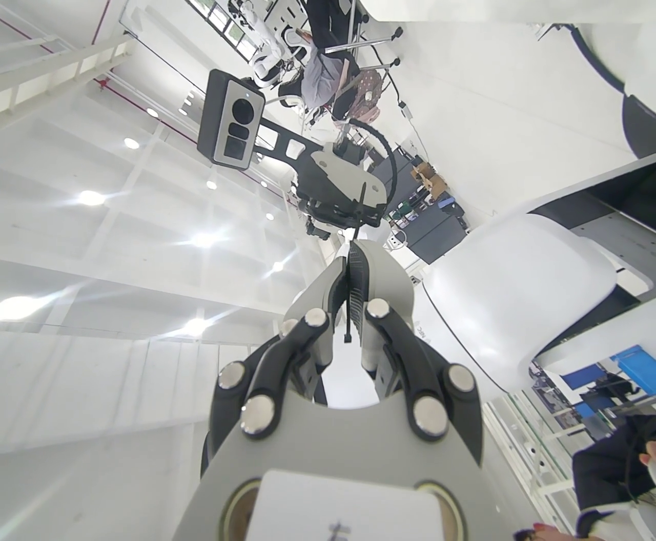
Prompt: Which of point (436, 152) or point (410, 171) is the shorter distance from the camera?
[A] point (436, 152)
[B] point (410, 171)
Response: [A] point (436, 152)

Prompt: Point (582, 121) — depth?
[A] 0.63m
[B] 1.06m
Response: [B] 1.06m

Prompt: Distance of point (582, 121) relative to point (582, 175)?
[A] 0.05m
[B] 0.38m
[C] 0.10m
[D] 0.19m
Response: [B] 0.38m

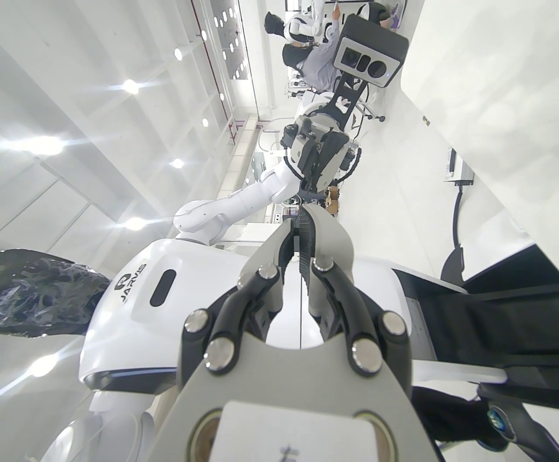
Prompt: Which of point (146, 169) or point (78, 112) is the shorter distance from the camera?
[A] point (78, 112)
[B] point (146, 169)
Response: [A] point (78, 112)

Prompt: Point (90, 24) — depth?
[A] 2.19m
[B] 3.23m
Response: [B] 3.23m

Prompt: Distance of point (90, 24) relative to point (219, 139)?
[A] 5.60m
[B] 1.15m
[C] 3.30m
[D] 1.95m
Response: [C] 3.30m

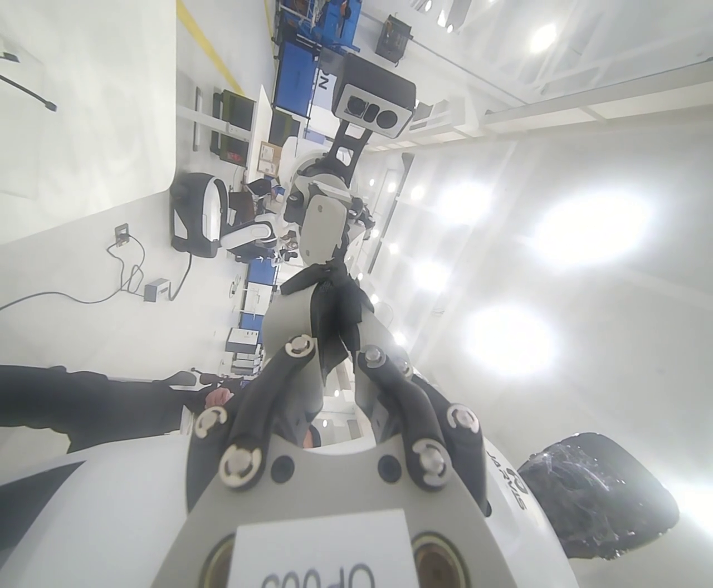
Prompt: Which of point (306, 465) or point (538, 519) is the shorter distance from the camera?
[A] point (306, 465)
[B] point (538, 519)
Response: [A] point (306, 465)

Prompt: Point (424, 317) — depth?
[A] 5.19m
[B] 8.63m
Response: [A] 5.19m

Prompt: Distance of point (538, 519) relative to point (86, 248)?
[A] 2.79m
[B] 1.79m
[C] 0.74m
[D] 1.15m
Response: [B] 1.79m

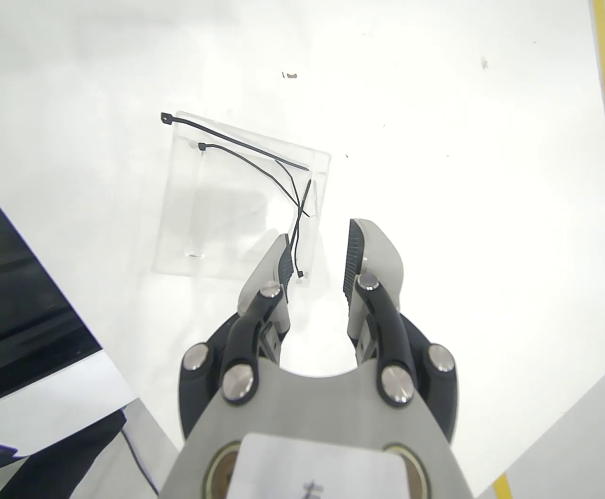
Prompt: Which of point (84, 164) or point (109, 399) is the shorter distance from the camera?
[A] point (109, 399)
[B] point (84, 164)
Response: [B] point (84, 164)

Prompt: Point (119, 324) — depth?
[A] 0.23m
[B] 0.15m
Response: [B] 0.15m

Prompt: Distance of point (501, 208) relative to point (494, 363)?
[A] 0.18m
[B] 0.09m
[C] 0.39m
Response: [A] 0.18m

